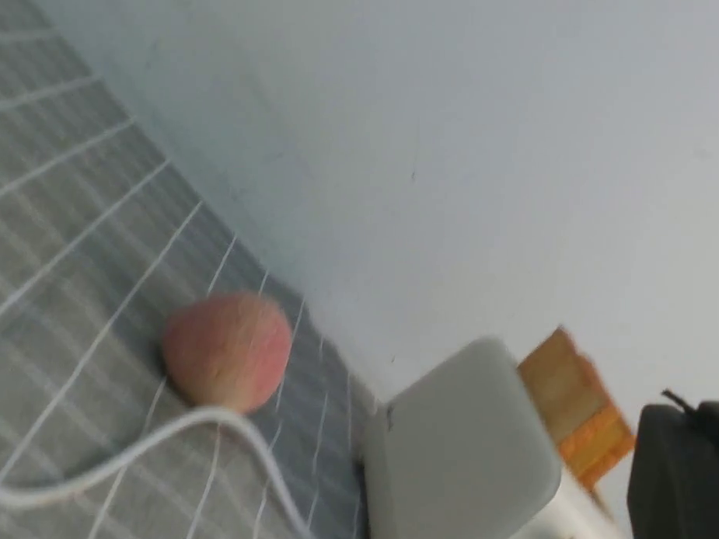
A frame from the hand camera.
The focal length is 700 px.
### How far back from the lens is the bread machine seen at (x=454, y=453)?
around 54.8 cm

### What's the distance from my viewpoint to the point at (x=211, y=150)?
around 73.6 cm

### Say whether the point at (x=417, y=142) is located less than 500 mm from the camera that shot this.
nope

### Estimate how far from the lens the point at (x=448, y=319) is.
around 80.8 cm

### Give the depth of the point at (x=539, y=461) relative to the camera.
around 48.2 cm

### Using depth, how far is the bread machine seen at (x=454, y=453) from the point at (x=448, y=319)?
around 27.6 cm

